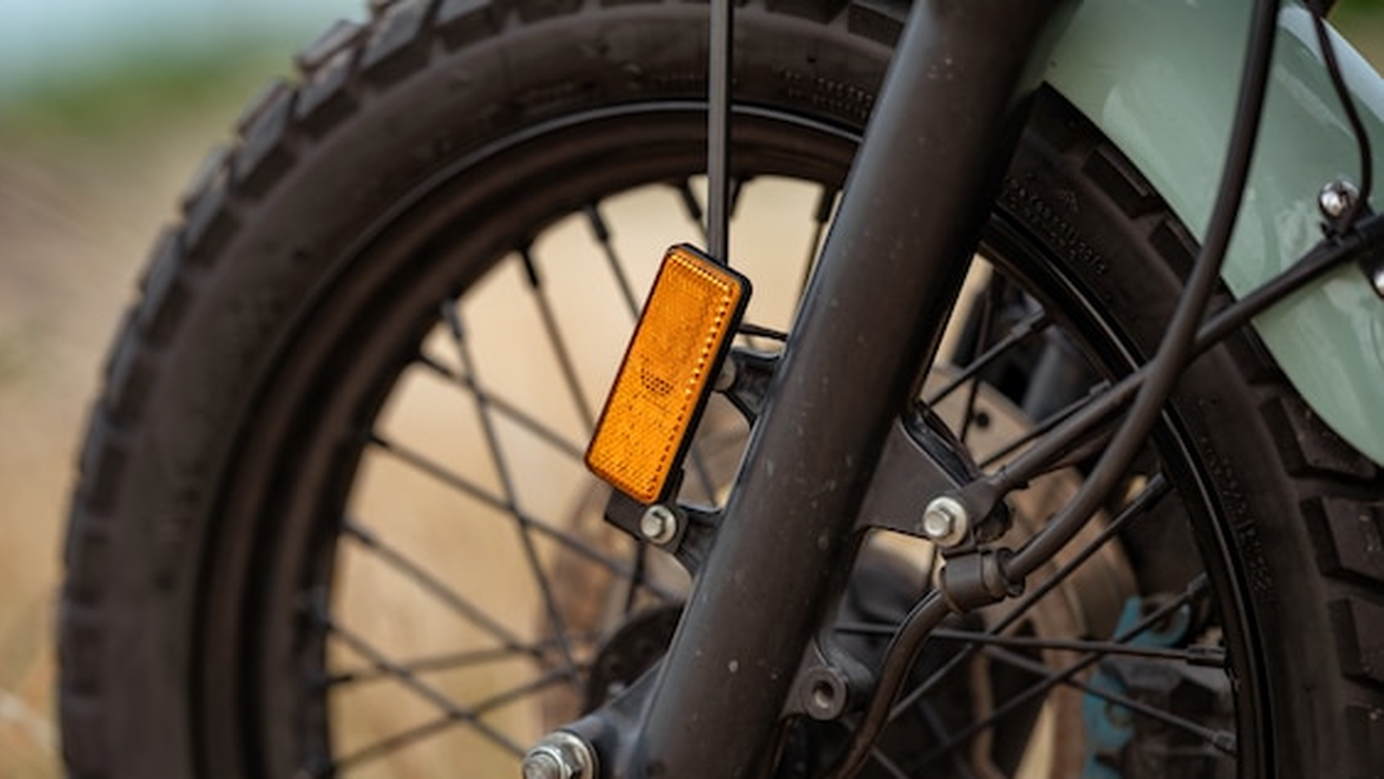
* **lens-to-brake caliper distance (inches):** 49
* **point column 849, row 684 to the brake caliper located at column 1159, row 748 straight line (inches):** 8
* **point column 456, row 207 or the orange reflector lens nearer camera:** orange reflector lens
